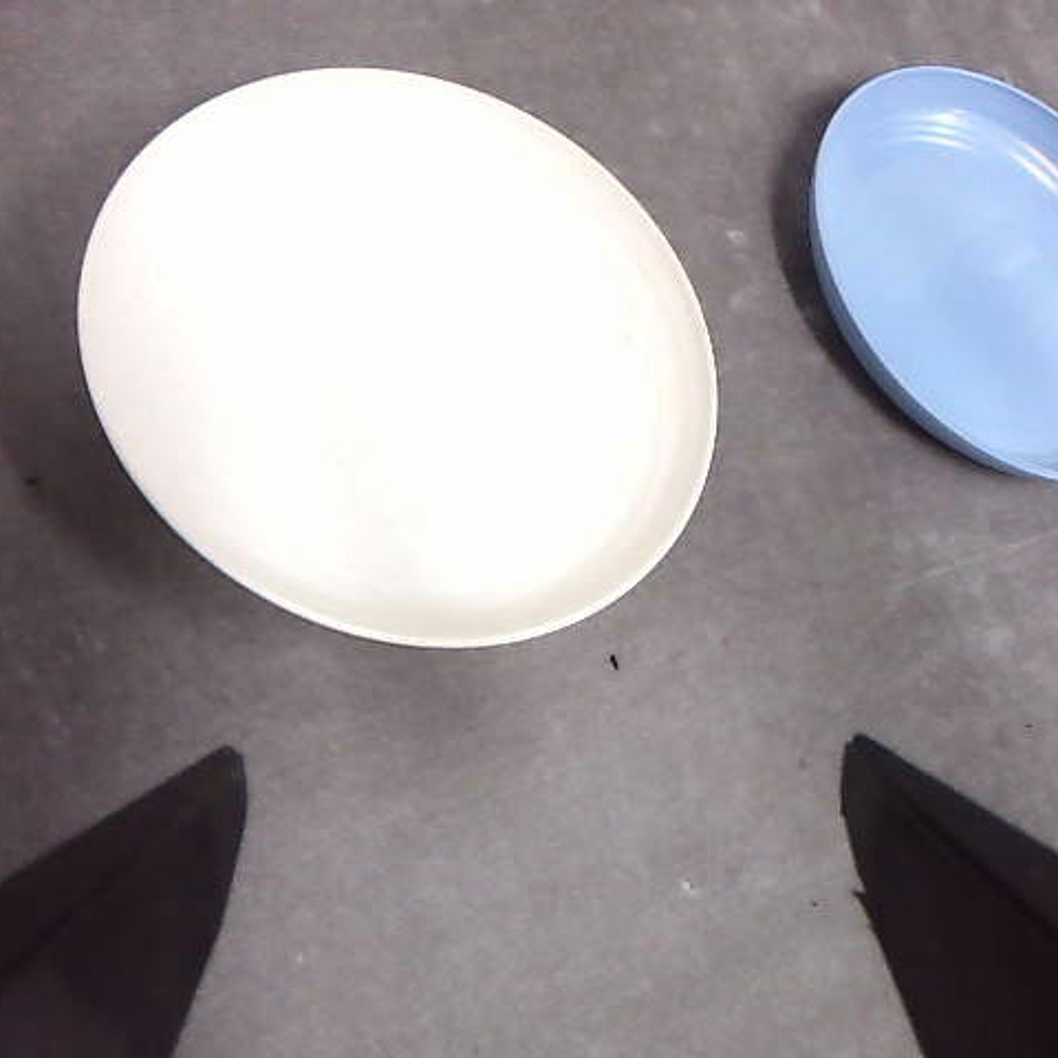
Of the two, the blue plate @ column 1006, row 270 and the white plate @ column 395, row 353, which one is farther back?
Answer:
The farther one is the blue plate.
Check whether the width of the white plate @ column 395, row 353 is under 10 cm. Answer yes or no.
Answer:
No
